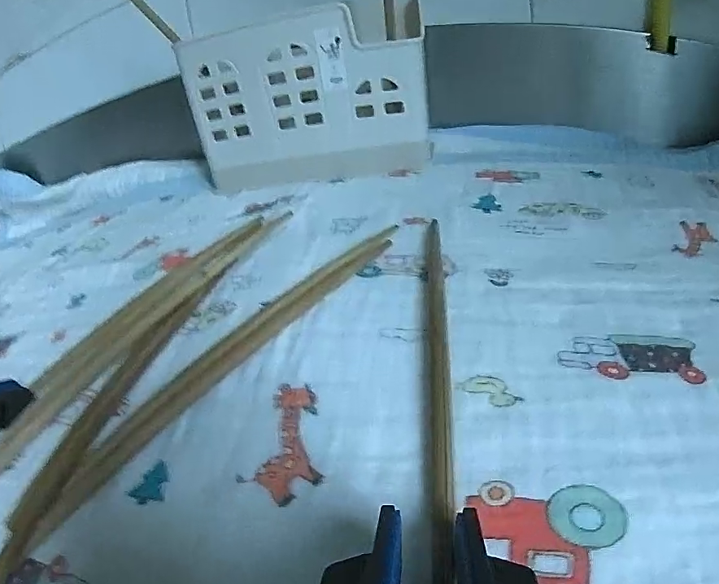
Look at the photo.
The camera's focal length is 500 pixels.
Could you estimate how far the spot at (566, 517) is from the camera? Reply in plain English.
Looks like 0.119m.
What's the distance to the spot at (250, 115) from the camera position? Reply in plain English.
Maybe 0.382m.
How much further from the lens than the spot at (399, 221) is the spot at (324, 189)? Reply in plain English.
Something like 0.074m.
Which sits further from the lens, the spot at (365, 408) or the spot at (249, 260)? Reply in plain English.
That would be the spot at (249, 260).
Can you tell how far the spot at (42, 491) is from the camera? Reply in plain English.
Its depth is about 0.163m.
